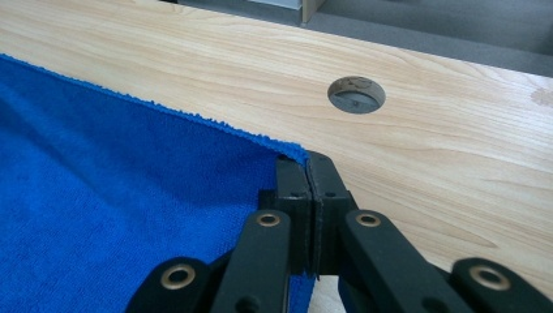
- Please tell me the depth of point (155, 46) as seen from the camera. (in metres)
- ~0.319 m
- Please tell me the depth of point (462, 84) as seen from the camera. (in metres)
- ~0.250 m
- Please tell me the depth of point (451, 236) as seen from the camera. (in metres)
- ~0.170 m
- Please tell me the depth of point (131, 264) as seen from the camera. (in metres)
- ~0.169 m
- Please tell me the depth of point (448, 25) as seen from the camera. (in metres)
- ~1.333 m
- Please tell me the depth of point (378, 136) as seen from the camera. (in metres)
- ~0.221 m
